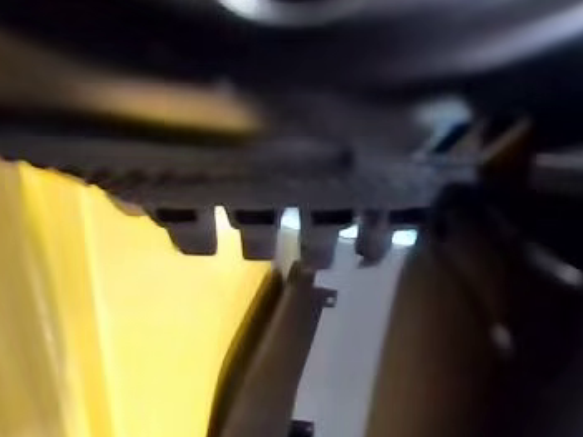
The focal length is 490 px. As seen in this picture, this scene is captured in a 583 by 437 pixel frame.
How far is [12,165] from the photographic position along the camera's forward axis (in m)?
0.079

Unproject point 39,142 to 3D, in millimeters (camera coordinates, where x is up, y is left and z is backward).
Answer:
(9, 30, -61)

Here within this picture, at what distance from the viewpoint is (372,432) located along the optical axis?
2.67 inches

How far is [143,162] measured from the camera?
2.59 inches

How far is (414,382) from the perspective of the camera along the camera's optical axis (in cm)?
5.9

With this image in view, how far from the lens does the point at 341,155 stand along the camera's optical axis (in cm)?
6.2

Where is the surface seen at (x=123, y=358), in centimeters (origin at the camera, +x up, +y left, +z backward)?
(-3.5, 4.2, -11.9)

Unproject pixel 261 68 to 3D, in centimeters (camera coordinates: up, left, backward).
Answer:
(1.4, 0.3, -5.2)

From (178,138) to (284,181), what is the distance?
0.054 feet

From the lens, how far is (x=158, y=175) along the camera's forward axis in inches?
2.77

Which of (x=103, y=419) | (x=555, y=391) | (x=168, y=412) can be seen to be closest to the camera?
(x=555, y=391)

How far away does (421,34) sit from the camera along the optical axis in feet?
0.161

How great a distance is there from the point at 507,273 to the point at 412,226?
0.167ft

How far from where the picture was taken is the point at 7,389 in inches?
3.89

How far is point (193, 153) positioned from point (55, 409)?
71 mm

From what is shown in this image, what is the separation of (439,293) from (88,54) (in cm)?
4.5

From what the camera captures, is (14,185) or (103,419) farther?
(103,419)

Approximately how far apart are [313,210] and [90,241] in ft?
0.151

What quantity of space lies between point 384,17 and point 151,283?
104 millimetres

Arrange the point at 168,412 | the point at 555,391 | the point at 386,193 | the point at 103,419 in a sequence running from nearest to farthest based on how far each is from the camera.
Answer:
the point at 555,391 → the point at 386,193 → the point at 103,419 → the point at 168,412

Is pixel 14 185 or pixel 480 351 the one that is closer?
pixel 480 351

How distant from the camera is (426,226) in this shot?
2.54 inches
